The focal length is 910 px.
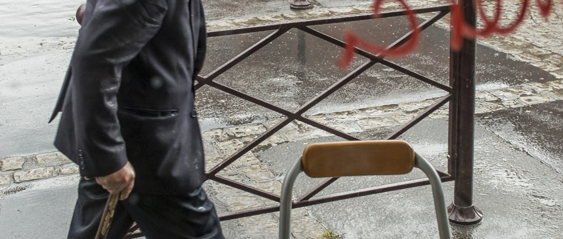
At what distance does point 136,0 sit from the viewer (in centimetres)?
258

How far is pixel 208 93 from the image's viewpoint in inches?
258

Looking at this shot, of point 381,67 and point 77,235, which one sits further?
point 381,67

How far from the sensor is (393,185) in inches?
171

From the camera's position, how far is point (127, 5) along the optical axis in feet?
8.40

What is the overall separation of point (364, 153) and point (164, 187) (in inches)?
27.1

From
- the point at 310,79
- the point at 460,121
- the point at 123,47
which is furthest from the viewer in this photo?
the point at 310,79

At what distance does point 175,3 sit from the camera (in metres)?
2.70

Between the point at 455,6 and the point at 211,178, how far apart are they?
138 centimetres

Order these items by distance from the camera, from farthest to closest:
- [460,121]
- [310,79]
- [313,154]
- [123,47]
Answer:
[310,79] → [460,121] → [313,154] → [123,47]

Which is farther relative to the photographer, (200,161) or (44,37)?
(44,37)

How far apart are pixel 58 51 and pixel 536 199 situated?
424cm

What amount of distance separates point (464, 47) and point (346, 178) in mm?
1300

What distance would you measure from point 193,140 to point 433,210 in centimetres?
212

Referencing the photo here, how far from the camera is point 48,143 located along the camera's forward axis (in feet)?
18.4

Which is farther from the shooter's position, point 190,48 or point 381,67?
point 381,67

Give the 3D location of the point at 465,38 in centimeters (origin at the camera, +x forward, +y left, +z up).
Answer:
(396, -80, 35)

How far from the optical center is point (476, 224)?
453cm

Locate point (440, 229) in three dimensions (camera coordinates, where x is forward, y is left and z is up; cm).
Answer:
(309, -53, -37)

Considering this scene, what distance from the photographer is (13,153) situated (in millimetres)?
5457

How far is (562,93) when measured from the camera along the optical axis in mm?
6333

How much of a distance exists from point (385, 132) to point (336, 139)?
337 mm

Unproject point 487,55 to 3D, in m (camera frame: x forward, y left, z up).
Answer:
(7.22, -1.63, 0.51)
